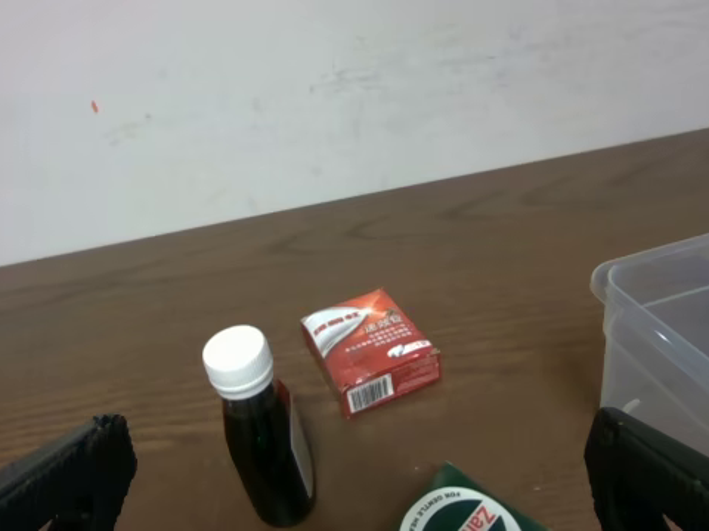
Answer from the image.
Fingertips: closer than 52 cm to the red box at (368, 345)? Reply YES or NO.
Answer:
YES
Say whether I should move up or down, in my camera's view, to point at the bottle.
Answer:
down
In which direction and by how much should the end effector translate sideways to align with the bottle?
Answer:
left by 3.9 cm
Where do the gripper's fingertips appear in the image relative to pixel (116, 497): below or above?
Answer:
above
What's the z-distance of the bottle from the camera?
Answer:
23.1 cm
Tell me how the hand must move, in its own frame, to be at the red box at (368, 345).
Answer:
right by 1.4 cm, down by 11.8 cm, forward by 19.5 cm
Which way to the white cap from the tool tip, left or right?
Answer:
left
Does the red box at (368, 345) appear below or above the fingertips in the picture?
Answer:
above
